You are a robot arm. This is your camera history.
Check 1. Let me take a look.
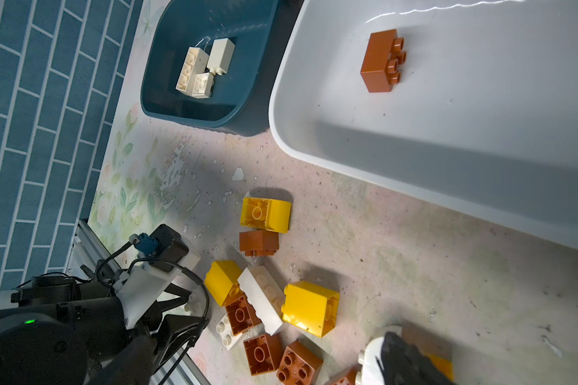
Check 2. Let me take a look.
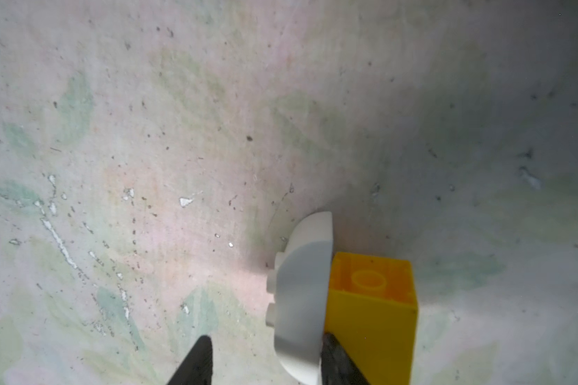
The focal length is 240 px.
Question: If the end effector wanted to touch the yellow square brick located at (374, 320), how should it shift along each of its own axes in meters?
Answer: Right: 0.039 m / up: 0.022 m / back: 0.007 m.

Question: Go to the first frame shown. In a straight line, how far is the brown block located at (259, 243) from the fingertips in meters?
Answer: About 0.151 m.

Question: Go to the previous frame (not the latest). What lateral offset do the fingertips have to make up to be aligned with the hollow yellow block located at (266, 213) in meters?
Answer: Right: 0.007 m.

